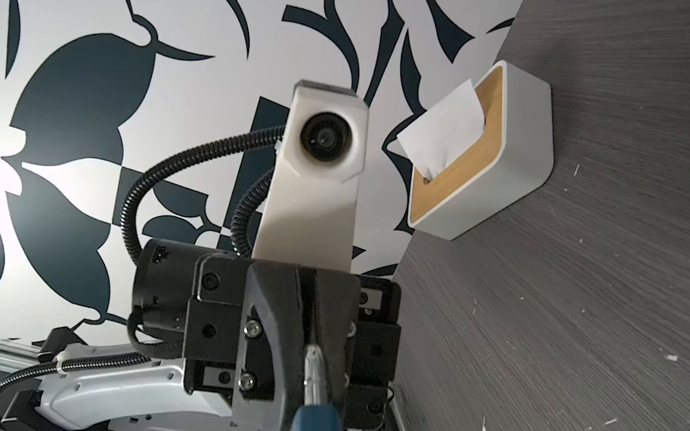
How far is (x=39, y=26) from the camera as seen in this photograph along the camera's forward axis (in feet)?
1.795

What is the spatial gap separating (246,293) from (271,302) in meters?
0.028

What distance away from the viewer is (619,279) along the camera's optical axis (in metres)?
0.320

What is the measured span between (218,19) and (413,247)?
0.417 m

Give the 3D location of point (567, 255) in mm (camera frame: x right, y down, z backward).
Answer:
(193, 35, -371)

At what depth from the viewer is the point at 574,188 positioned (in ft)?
1.284

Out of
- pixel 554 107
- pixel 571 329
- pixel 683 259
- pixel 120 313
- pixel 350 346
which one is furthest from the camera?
pixel 120 313

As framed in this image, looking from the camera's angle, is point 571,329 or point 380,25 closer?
point 571,329

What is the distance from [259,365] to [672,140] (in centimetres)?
33.4

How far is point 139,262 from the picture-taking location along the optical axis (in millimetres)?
241

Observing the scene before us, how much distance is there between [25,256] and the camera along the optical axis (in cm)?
63.6

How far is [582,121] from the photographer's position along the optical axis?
411 millimetres

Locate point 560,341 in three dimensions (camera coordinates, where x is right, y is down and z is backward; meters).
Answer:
(0.178, 0.100, -0.346)

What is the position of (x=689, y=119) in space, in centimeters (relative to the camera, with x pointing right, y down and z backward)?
(24.2, -6.1, -31.8)

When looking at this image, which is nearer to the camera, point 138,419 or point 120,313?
point 138,419

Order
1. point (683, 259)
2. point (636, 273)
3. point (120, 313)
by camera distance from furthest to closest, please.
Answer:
point (120, 313) > point (636, 273) > point (683, 259)

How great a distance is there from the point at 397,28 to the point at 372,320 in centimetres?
53.4

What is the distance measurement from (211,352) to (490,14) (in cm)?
63.8

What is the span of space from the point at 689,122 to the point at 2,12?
0.748 metres

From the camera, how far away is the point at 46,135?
0.588 meters

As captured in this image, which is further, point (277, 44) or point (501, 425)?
point (277, 44)

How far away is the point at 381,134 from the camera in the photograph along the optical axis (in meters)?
0.685

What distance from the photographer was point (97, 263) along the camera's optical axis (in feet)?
2.173
